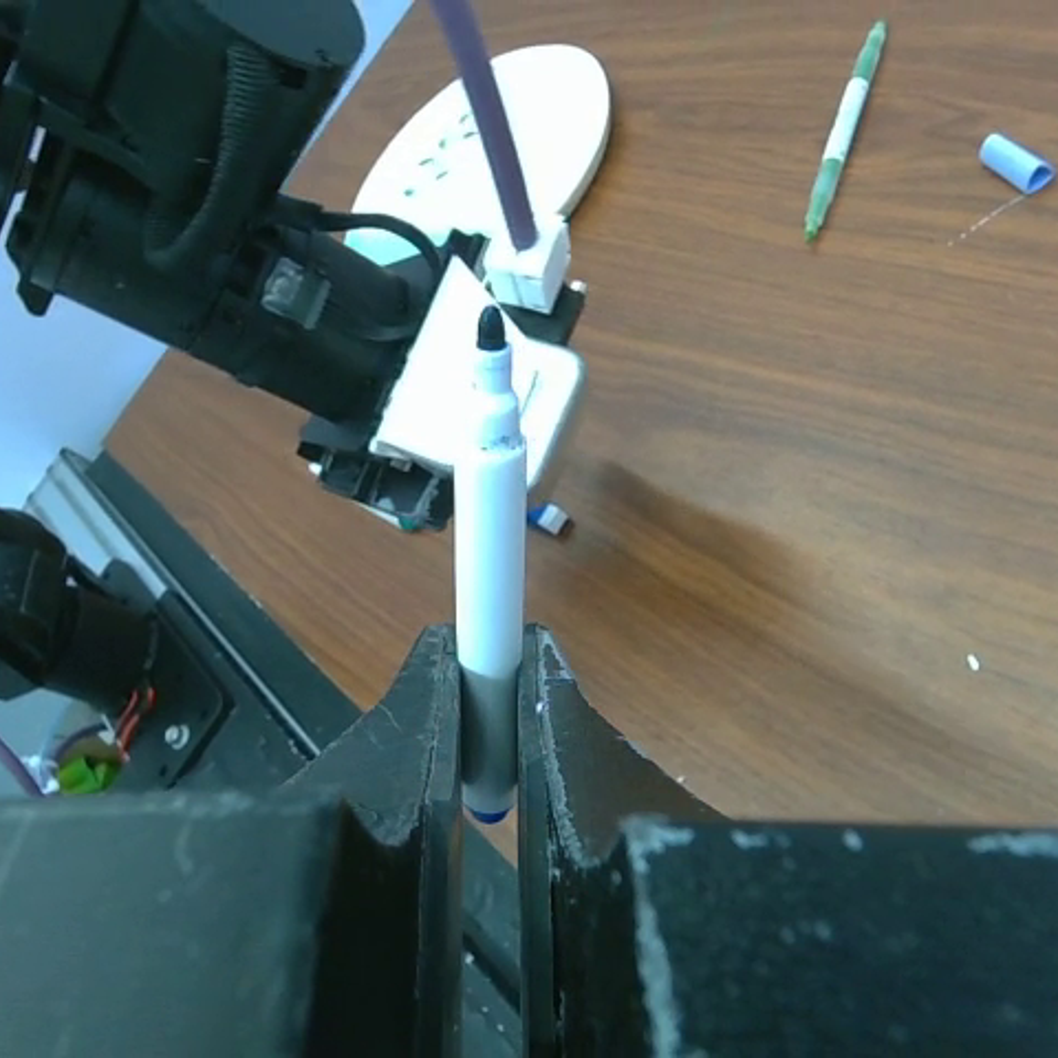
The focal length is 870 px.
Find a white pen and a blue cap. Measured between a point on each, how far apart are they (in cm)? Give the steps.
White pen: at (490, 468), depth ≈ 10.6 cm
Blue cap: at (1008, 159), depth ≈ 35.1 cm
Difference across the image ≈ 25.6 cm
Depth difference = 35.1 - 10.6 = 24.5 cm
Distance = sqrt(difference across the image^2 + depth difference^2) = sqrt(25.6^2 + 24.5^2) = 35.4 cm
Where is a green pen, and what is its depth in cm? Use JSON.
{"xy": [851, 104], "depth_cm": 41.0}
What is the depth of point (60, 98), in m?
0.205
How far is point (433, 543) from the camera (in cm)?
45.8
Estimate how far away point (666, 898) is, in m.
0.032
